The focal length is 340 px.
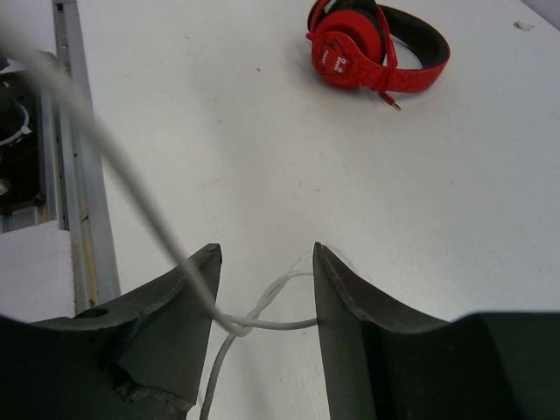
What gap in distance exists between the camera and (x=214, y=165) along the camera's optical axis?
0.364 meters

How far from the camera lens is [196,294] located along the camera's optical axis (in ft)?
0.354

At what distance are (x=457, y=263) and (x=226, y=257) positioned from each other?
21.7cm

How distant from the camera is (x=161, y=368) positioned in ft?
0.252

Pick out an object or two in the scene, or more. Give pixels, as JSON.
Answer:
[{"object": "cord", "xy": [263, 323]}]

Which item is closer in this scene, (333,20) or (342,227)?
(342,227)

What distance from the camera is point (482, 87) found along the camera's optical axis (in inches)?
18.08

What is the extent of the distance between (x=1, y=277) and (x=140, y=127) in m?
0.198

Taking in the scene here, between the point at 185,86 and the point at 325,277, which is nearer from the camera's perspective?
the point at 325,277

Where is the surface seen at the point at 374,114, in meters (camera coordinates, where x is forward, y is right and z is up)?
(0.419, 0.115, 0.124)

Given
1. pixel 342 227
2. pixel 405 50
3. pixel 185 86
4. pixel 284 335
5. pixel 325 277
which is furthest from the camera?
pixel 405 50

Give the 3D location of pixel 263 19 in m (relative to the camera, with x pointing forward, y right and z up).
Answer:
(0.507, -0.025, 0.292)

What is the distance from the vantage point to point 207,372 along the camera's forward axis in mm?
263

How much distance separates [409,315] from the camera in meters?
0.077

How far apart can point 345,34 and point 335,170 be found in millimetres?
148

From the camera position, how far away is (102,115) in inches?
15.43

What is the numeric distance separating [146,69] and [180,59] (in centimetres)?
4.6

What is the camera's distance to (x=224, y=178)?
0.357m
